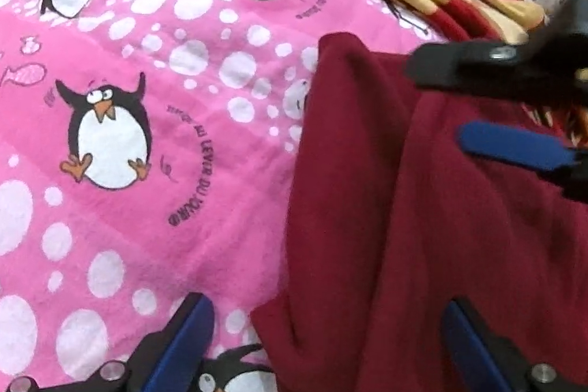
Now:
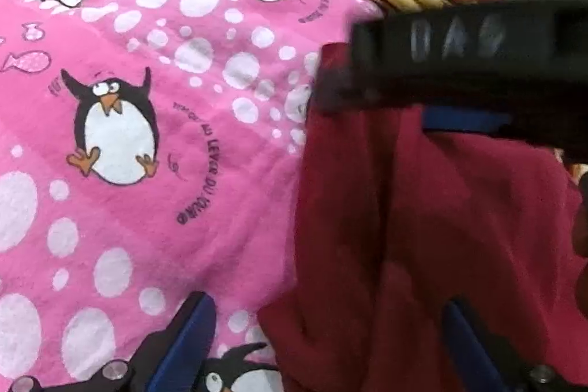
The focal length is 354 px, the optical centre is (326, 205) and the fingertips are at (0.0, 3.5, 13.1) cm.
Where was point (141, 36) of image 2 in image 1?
[136, 42]
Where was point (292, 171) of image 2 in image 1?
[289, 169]
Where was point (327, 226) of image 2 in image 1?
[323, 224]
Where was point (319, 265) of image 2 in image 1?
[313, 264]
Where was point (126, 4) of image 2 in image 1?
[122, 12]
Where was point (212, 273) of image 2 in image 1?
[206, 273]
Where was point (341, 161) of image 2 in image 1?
[341, 157]
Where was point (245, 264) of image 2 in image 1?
[240, 264]
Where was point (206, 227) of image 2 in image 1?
[199, 228]
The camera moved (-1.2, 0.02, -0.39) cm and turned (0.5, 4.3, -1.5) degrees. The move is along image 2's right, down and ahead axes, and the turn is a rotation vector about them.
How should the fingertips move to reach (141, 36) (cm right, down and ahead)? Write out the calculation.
Same point in image 1: (136, 42)
Lens distortion: too large to triangulate
Depth by eye ≈ 13.3 cm
Right of the camera ≈ -8.5 cm
Down from the camera ≈ -7.7 cm
Offset = (right, down, depth) - fingertips = (-8.5, -7.7, 13.3) - (0.0, 3.5, 13.1) = (-8.5, -11.2, 0.2) cm
Between the fingers? no
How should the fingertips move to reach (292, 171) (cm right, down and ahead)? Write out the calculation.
Same point in image 1: (289, 169)
Lens distortion: small
Corrected for the turn = (289, 169) rotated by (-0.5, -4.3, 1.5) degrees = (263, 170)
Shift in x = 263 - 292 = -29 px
Pixels from centre = 263 - 326 = -63 px
Depth = (focal length · move right - pixels from centre · move ahead) / shift = (354 · (-1.2) - (-63) · (-0.39)) / (-29) = (-424.8 - 24.57) / (-29) = -449.37 / (-29) = 15.5 cm
Right of the camera = (x - centre x) · depth / focal length = (292 - 326) · 15.5 / 354 = -1.5 cm
Down from the camera = (y - centre y) · depth / focal length = (171 - 205) · 15.5 / 354 = -1.5 cm
Offset = (right, down, depth) - fingertips = (-1.5, -1.5, 15.5) - (0.0, 3.5, 13.1) = (-1.5, -5.0, 2.4) cm
Between the fingers? no
